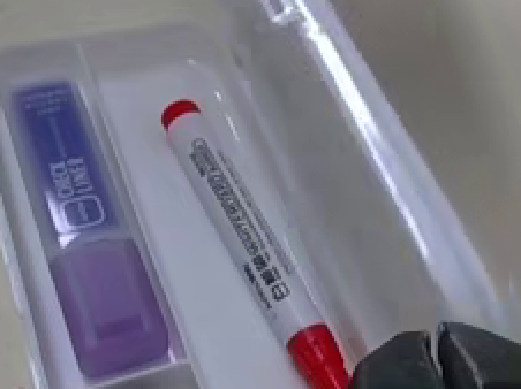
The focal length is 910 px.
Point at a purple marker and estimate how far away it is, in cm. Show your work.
Pixel: (102, 286)
Opposite edges: (41, 240), (119, 216)
Apparent size = sqrt((119 - 41)^2 + (240 - 216)^2) = 82 px
Actual size: about 2.4 cm
Distance from the camera = focal length * actual size / apparent size = 910 * 2.4 / 82 = 26.6 cm
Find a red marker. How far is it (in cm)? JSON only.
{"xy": [236, 217], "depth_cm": 29.1}
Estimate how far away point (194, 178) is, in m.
0.303
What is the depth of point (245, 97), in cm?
32.8
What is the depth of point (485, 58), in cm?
37.0
